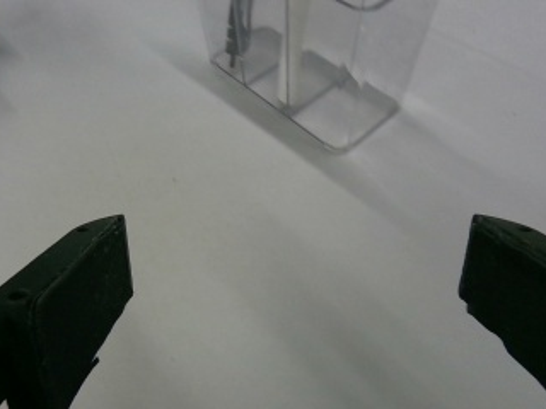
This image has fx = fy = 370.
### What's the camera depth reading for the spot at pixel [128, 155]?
220 millimeters

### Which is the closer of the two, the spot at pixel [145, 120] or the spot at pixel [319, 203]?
the spot at pixel [319, 203]

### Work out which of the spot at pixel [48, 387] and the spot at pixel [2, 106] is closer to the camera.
the spot at pixel [48, 387]

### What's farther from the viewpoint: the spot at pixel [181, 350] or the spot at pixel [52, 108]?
the spot at pixel [52, 108]

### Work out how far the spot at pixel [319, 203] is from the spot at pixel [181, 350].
98 millimeters

